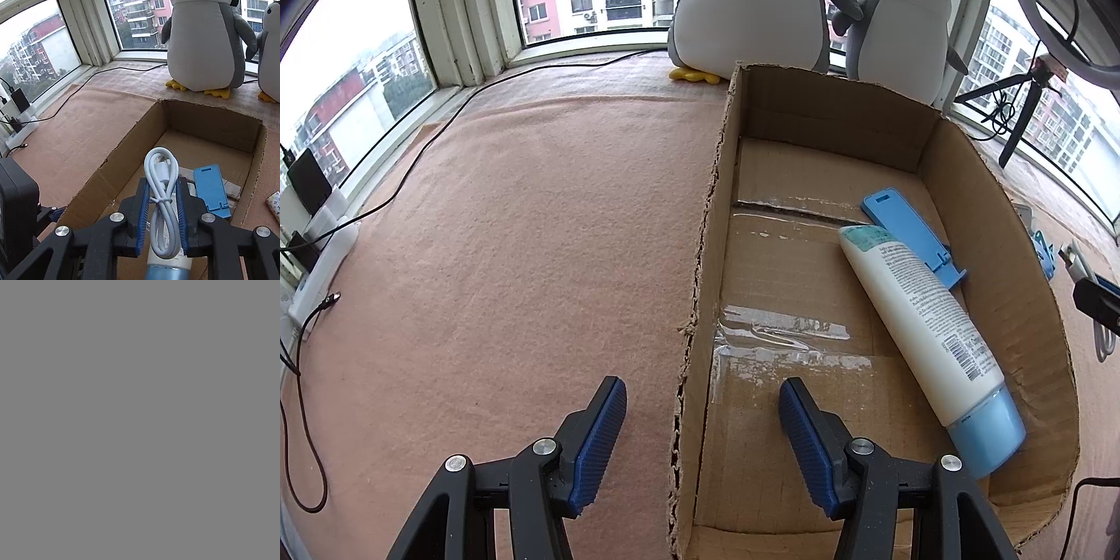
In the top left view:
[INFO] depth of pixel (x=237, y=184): 0.21 m
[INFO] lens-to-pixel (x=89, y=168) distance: 0.31 m
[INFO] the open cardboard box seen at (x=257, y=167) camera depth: 0.16 m
